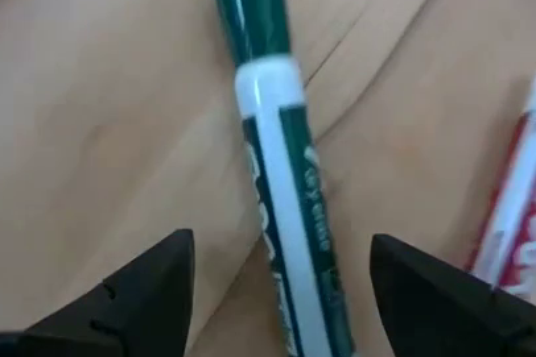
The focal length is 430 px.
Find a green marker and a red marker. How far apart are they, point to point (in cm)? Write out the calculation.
Green marker: pixel (288, 211), depth ≈ 10.3 cm
Red marker: pixel (531, 199), depth ≈ 11.5 cm
Gap across the image ≈ 6.7 cm
Depth gap = 11.5 − 10.3 = 1.2 cm
Straight-line distance = √(gap across the image² + depth gap²) = √(6.7² + 1.2²) = 6.8 cm
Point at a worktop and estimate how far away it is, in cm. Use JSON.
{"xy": [21, 107], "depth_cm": 10.8}
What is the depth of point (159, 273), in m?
0.08
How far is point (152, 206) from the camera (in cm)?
11.3
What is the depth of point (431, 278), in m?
0.08
